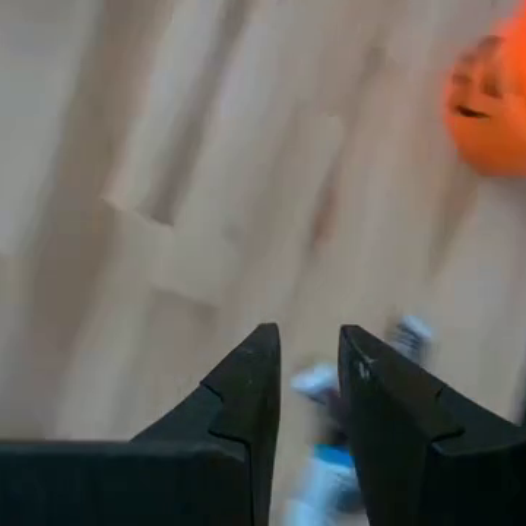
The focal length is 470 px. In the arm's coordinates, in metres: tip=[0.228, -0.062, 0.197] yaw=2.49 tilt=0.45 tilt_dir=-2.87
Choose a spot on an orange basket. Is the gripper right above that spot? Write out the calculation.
Orange basket: pixel (516, 130)
Where the gripper would land: (198, 297)
Error right in the image ~ 0.183 m
Error up in the image ~ 0.103 m
Image right, in the arm's axes = (cos(yaw), sin(yaw)) = (cos(2.49), sin(2.49)) = (-0.795, 0.606)
Image up, in the arm's axes = (-sin(yaw), cos(yaw)) = (-0.606, -0.795)
Move = error right * image right + error up * image up = 0.183 * (-0.795, 0.606) + 0.103 * (-0.606, -0.795) = (-0.208, 0.029) m
Target = tip + move = (0.228, -0.062) + (-0.208, 0.029) = (0.020, -0.033) m
Distance to move = sqrt((-0.208)**2 + 0.029**2) = 0.210 m
Lined up (within 0.02 m)? 0.210 >= 0.02, so no
